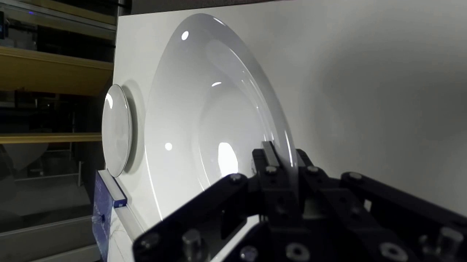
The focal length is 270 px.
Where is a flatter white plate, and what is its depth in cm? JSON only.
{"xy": [115, 114], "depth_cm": 69.1}
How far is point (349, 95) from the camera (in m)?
0.24
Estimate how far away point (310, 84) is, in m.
0.27
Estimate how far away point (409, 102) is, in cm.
20.1
